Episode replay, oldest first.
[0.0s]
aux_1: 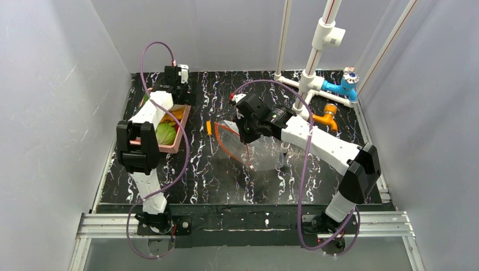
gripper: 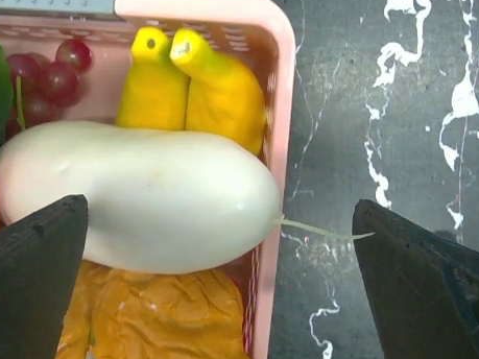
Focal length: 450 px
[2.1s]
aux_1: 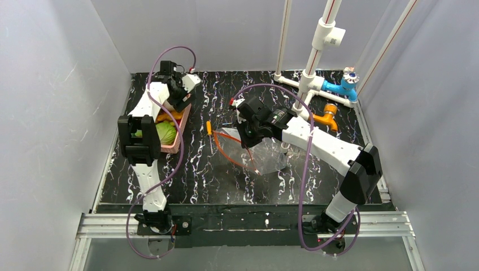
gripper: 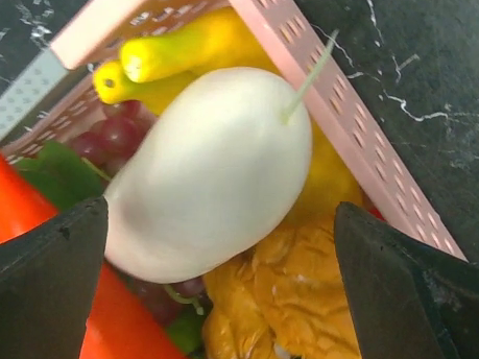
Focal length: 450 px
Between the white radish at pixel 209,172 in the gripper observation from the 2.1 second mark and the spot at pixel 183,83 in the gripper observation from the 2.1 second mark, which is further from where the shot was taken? The spot at pixel 183,83 in the gripper observation from the 2.1 second mark is deeper.
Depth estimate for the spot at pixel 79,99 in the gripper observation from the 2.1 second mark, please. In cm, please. About 20.5 centimeters from the camera.
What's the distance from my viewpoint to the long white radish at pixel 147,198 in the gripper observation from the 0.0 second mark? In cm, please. The long white radish at pixel 147,198 in the gripper observation from the 0.0 second mark sits about 14.7 centimeters away.
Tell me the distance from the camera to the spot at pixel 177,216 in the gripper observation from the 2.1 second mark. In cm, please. Approximately 13.7 centimeters.
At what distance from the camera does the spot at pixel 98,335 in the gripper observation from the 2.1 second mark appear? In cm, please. Depth: 15.8 centimeters.
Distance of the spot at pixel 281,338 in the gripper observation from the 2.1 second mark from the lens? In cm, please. 16.8 centimeters from the camera.
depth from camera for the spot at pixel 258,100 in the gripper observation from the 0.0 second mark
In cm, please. Around 18.0 centimeters.
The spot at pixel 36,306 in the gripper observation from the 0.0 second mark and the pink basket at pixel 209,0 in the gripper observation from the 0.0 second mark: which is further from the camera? The pink basket at pixel 209,0 in the gripper observation from the 0.0 second mark is the farther one.
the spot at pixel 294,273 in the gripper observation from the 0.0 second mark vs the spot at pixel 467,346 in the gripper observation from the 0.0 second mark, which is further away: The spot at pixel 294,273 in the gripper observation from the 0.0 second mark lies farther out.
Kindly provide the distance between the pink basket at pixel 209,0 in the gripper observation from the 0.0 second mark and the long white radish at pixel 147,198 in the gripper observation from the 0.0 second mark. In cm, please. The distance is about 7.2 centimeters.
